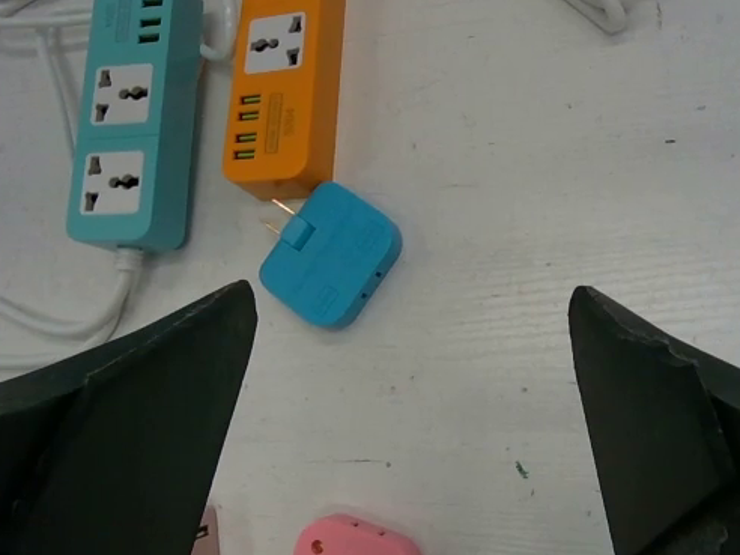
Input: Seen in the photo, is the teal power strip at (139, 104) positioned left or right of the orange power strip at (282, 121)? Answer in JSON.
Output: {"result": "left"}
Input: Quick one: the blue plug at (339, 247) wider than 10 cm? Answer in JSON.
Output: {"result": false}
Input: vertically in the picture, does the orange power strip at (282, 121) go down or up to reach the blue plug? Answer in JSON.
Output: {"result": "down"}
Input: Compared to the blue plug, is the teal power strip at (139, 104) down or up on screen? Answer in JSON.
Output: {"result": "up"}
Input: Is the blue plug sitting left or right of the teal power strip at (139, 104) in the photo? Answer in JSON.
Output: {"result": "right"}
